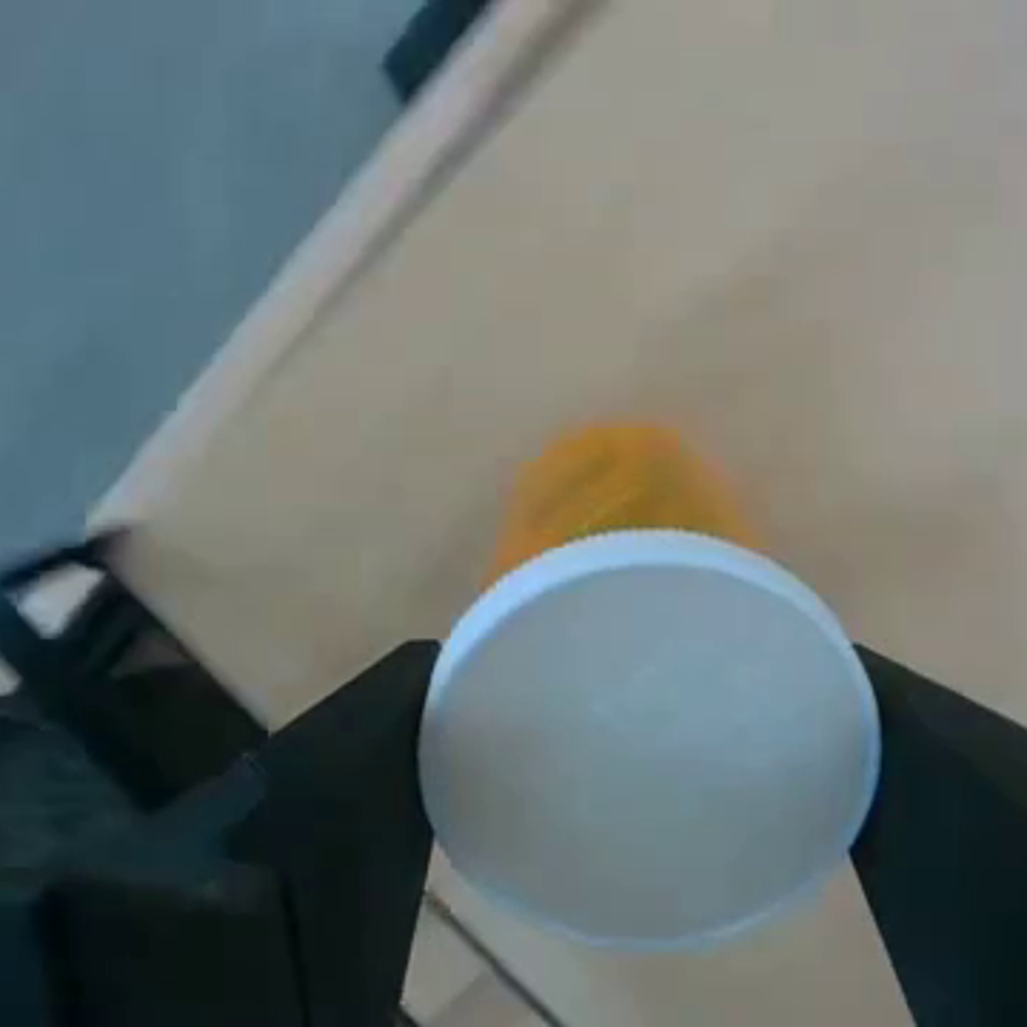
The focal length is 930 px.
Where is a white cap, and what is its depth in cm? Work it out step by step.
Pixel: (651, 714)
Edges: (423, 738), (877, 738)
Span in the image = 877 - 423 = 454 px
Physical span ~ 4.3 cm
Depth = focal length * physical span / span in the image = 930 * 4.3 / 454 = 8.8 cm
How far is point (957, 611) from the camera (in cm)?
16.1
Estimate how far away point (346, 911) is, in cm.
7.1
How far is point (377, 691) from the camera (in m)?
0.09
